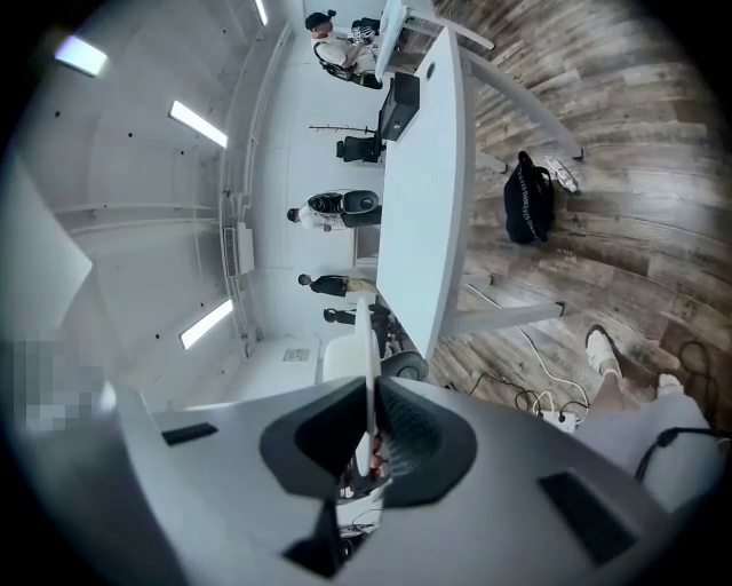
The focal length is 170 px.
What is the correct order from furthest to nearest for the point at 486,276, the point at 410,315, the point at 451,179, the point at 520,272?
the point at 486,276, the point at 520,272, the point at 410,315, the point at 451,179

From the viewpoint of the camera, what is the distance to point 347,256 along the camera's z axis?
3.53 m

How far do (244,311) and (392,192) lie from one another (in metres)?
3.58

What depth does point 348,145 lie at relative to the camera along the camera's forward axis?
261.7cm

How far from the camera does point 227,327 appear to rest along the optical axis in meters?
2.72

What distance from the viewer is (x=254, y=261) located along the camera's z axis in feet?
10.59

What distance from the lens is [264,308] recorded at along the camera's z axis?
11.723ft

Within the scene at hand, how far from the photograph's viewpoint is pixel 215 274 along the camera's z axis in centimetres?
257.3

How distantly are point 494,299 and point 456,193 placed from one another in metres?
0.92

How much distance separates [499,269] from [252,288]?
420.4 cm

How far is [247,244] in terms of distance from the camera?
2.82 m

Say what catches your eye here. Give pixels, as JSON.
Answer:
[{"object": "plate", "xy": [363, 338]}]

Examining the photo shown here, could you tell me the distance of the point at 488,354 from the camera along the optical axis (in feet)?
3.13

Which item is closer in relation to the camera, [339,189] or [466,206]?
[466,206]

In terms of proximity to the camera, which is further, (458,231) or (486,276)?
(486,276)

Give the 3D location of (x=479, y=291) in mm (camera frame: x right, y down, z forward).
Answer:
(736, -3, 1053)

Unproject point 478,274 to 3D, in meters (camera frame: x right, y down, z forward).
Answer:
(0.733, -0.120, 1.059)

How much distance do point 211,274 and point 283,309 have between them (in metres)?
1.66
